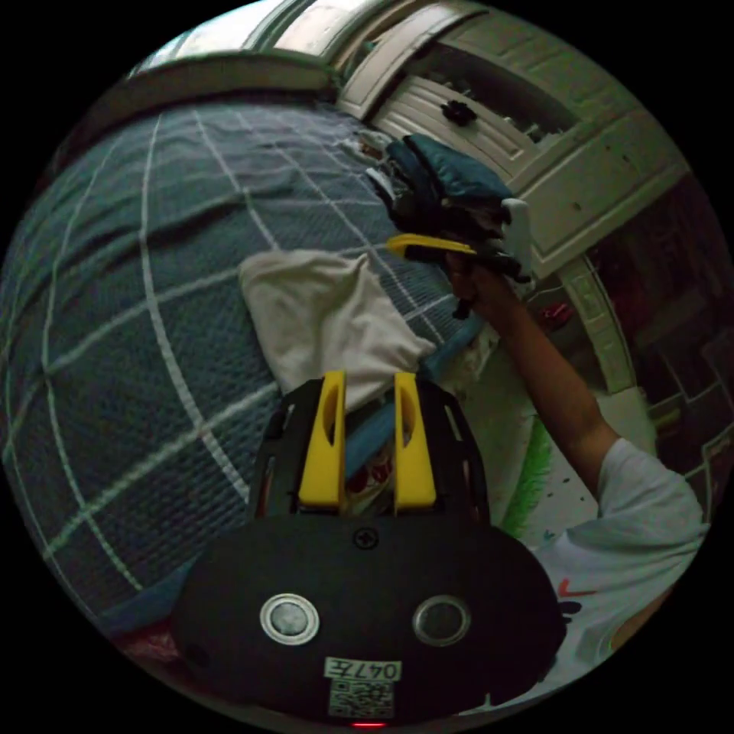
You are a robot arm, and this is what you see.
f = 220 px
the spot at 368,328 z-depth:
31.4 centimetres.
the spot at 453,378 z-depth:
41.4 centimetres.
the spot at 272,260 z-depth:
24.2 centimetres.
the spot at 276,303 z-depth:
24.7 centimetres.
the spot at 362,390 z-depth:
27.3 centimetres.
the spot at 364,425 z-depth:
26.5 centimetres.
